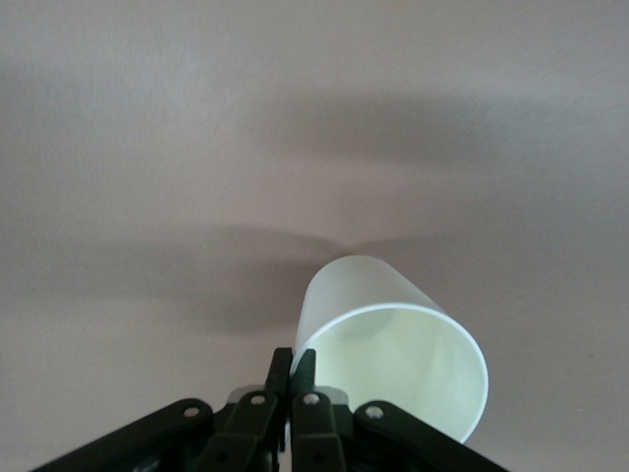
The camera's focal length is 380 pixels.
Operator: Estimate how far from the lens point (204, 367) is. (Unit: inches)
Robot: 10
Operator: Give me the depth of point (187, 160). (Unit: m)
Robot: 0.21
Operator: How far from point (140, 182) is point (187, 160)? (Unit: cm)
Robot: 3
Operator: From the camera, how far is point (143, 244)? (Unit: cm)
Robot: 23
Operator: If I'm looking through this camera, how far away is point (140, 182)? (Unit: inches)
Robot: 9
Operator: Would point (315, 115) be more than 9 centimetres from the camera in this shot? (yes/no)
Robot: Yes
